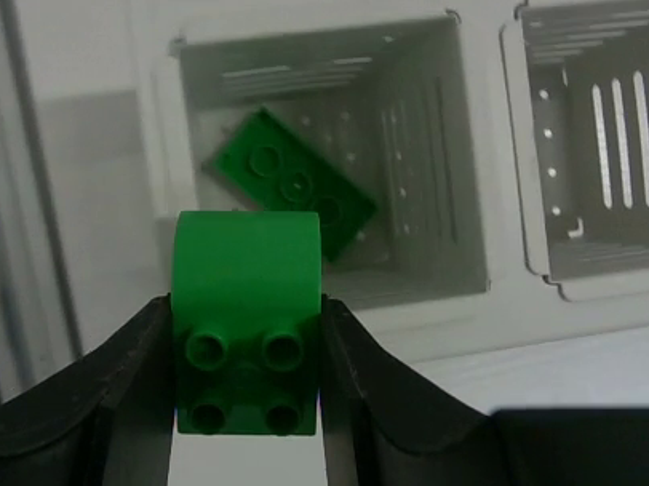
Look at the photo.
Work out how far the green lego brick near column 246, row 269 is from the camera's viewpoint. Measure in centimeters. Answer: 12.9 centimeters
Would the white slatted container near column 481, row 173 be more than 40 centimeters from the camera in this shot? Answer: no
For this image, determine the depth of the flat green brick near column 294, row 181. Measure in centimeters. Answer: 26.3 centimeters
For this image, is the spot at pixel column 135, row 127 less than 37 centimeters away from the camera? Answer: yes
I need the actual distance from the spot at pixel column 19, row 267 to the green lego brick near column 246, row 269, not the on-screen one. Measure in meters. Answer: 0.214 meters
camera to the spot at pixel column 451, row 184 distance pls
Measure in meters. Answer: 0.183 meters
